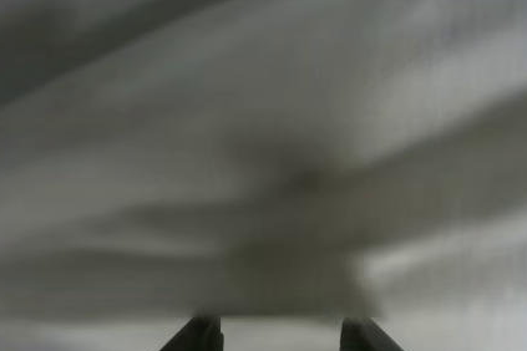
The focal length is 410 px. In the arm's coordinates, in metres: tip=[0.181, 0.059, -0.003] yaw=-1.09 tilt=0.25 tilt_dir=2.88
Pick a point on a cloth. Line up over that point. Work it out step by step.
Cloth: pixel (376, 143)
Where the gripper would land: (285, 303)
Gap right in the picture ≈ 0.016 m
Gap up in the picture ≈ 0.047 m
Picture right, in the arm's axes = (cos(yaw), sin(yaw)) = (cos(-1.09), sin(-1.09)) = (0.462, -0.887)
Picture up, in the arm's axes = (-sin(yaw), cos(yaw)) = (0.887, 0.462)
Move = gap right · picture right + gap up · picture up = 0.016 · (0.462, -0.887) + 0.047 · (0.887, 0.462) = (0.049, 0.008) m
Target = tip + move = (0.181, 0.059) + (0.049, 0.008) = (0.230, 0.067) m
Distance to move = √(0.049² + 0.008²) = 0.050 m
Already lined up (within 0.02 m)? 0.050 ≥ 0.02, so no
